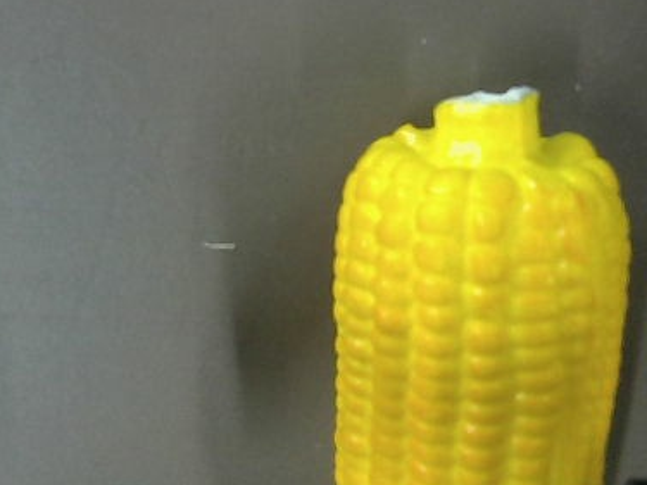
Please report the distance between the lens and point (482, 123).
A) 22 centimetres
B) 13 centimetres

B) 13 centimetres

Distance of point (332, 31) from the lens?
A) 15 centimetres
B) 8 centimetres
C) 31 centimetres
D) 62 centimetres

A) 15 centimetres

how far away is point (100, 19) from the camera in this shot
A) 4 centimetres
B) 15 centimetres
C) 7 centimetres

B) 15 centimetres

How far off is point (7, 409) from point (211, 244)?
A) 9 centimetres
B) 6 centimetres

B) 6 centimetres

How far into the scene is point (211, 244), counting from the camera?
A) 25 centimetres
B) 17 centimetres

B) 17 centimetres

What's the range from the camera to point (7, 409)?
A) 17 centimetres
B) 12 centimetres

A) 17 centimetres

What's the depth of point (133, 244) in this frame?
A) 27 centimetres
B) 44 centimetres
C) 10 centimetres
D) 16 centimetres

D) 16 centimetres

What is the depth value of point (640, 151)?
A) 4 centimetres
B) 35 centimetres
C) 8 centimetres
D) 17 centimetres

D) 17 centimetres

